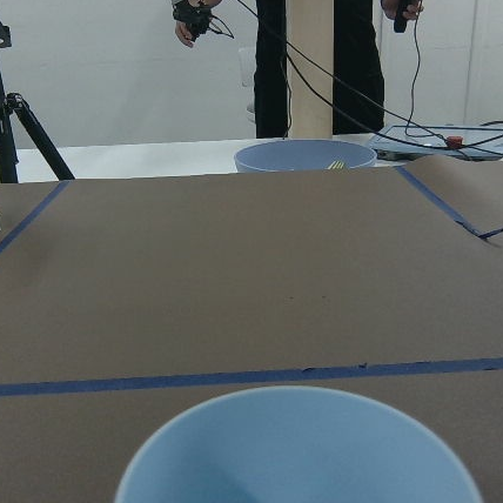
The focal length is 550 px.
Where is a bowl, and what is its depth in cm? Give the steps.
Pixel: (282, 155)
Opposite edges: (234, 157), (374, 152)
Size in the image = sqrt((374 - 234)**2 + (157 - 152)**2) = 140 px
True size ~ 19.9 cm
Distance = focal length * true size / size in the image = 550 * 19.9 / 140 = 78.2 cm
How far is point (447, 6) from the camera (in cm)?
236.6
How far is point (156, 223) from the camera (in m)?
0.511
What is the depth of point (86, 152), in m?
1.267
